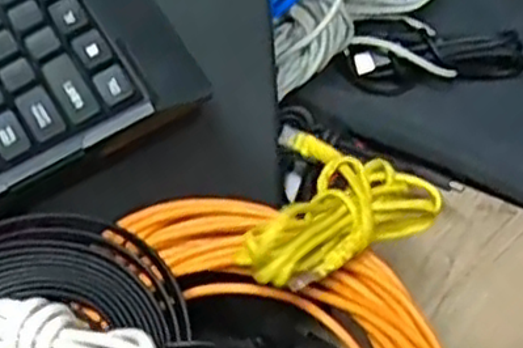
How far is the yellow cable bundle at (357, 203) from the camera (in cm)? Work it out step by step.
Endpoints: (279, 141), (441, 195)
Physical size ≈ 9.9 cm
Size in the image = √((441 − 279)² + (195 − 141)²) = 171 px
Focal length ≈ 830 px
Depth = focal length × physical size / size in the image = 830 × 9.9 / 171 = 48.1 cm
